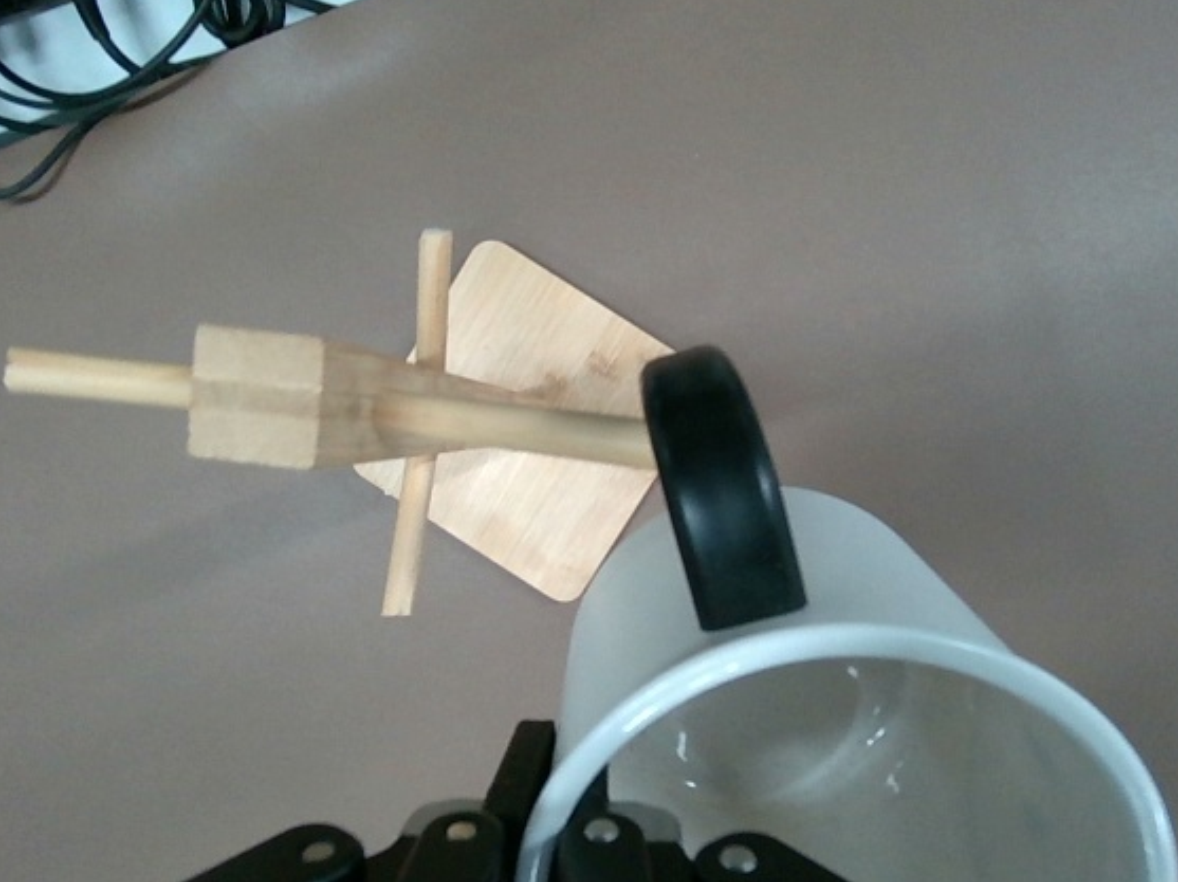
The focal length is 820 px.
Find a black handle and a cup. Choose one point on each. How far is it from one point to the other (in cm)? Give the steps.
Black handle: pixel (715, 466), depth ≈ 11.6 cm
Cup: pixel (707, 663), depth ≈ 11.1 cm
Offset in the image plane ≈ 2.7 cm
Depth offset = 11.6 - 11.1 = 0.5 cm
Total distance = √(offset in the image plane² + depth offset²) = √(2.7² + 0.5²) = 2.7 cm
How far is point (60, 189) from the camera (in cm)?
49.9
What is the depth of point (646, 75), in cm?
47.4
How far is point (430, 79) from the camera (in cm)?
48.1
